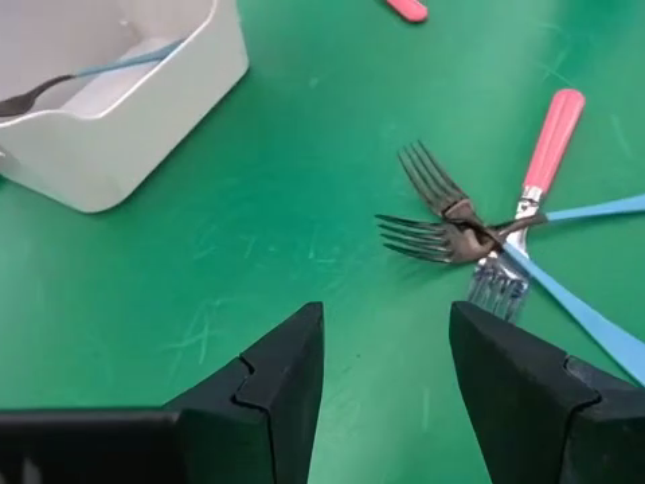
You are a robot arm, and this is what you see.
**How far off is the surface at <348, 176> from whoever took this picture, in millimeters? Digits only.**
275

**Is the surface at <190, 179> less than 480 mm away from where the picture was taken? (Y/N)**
Y

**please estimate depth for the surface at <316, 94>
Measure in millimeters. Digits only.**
327

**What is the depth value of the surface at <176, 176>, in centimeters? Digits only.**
30.2

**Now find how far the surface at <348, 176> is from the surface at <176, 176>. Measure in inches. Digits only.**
4.7

